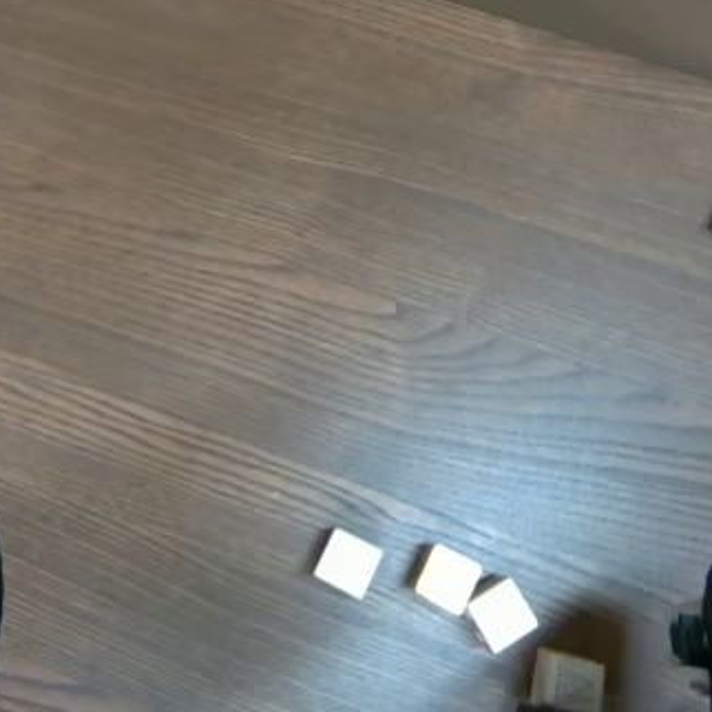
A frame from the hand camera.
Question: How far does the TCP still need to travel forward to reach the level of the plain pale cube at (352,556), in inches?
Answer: 9.3

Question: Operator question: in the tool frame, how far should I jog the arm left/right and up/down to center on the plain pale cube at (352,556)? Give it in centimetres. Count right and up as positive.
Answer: 1.5, -23.1

